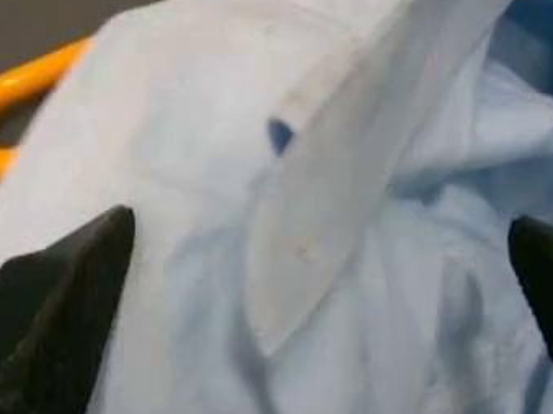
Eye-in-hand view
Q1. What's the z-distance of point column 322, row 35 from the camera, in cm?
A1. About 17.7 centimeters from the camera.

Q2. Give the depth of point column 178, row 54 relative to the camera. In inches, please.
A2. It's roughly 6.5 inches from the lens.

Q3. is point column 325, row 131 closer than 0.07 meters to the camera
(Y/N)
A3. N

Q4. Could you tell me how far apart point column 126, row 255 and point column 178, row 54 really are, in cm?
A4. Approximately 6.1 centimeters.

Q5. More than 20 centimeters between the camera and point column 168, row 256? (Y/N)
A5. N

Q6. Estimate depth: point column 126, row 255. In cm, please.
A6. Depth: 12.3 centimeters.

